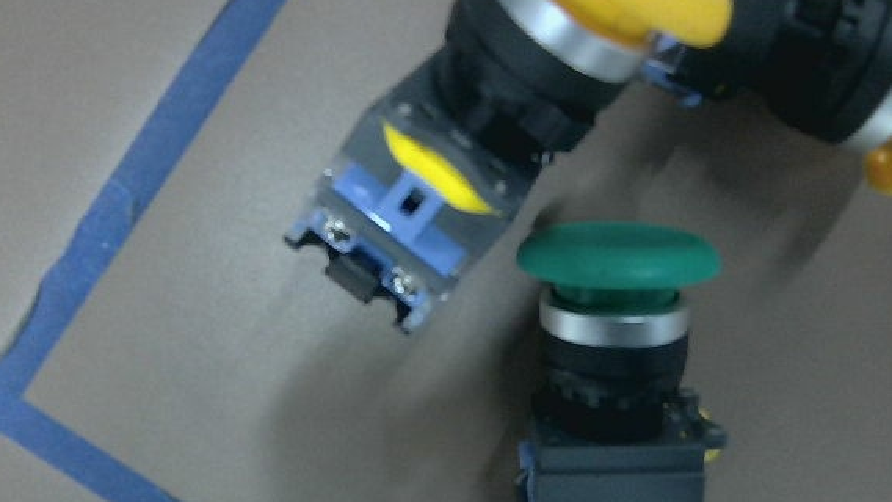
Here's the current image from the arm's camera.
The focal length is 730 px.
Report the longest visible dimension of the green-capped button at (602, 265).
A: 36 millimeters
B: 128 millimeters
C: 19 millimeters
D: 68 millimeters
A
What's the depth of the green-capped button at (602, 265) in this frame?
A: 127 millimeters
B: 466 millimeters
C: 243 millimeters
A
